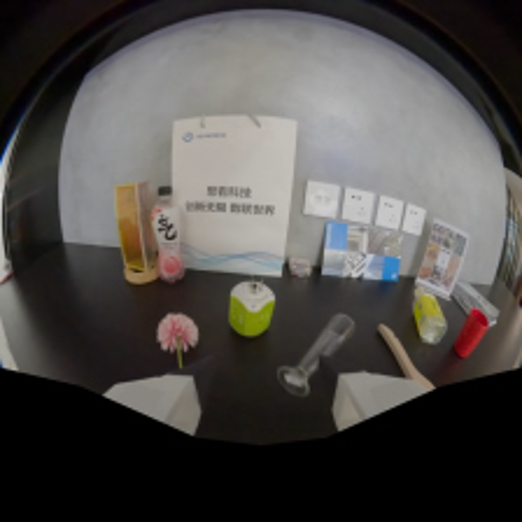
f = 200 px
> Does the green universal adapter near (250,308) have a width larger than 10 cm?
no
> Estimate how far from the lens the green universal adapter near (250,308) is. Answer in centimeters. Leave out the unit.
26.6
